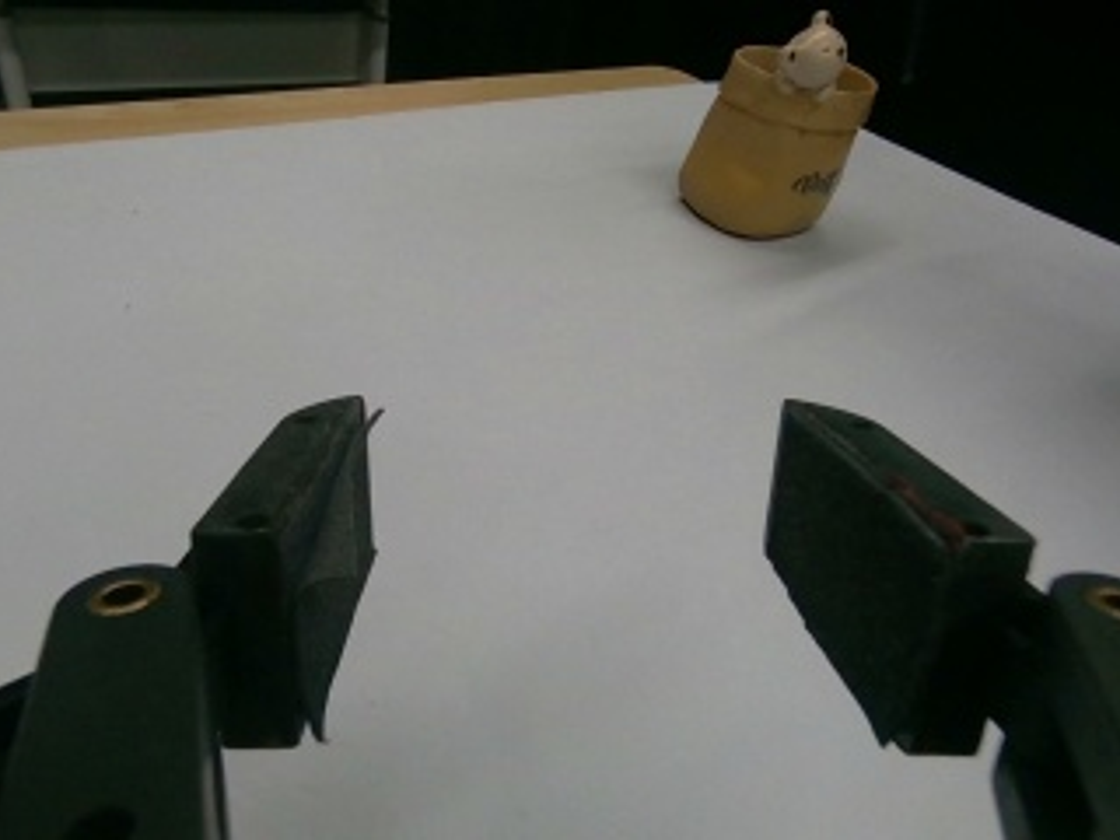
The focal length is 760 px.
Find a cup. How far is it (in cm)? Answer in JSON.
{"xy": [775, 148], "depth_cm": 37.1}
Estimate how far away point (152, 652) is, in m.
0.060
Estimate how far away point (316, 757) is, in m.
0.168
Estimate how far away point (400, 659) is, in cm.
18.9
